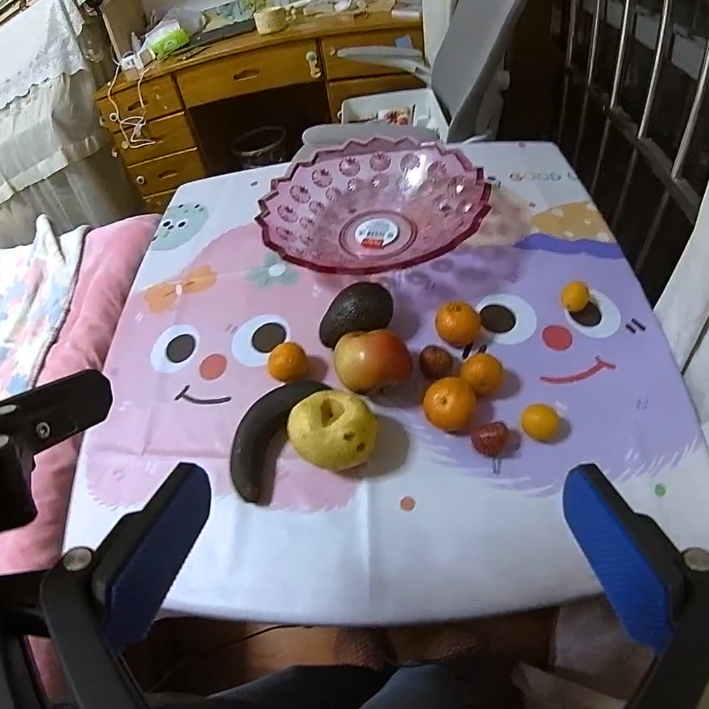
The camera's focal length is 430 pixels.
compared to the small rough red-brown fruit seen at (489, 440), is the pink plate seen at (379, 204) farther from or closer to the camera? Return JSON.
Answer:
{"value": "farther"}
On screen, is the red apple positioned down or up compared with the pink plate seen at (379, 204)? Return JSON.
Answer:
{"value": "down"}
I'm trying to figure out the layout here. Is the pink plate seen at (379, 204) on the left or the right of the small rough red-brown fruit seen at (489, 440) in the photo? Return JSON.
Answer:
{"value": "left"}
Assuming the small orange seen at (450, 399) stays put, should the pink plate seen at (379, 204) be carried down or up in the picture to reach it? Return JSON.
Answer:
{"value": "down"}
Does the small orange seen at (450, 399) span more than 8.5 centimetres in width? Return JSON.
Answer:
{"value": false}
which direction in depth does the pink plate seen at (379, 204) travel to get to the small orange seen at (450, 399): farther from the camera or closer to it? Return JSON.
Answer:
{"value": "closer"}
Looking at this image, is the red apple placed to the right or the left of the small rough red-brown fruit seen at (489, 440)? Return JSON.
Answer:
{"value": "left"}
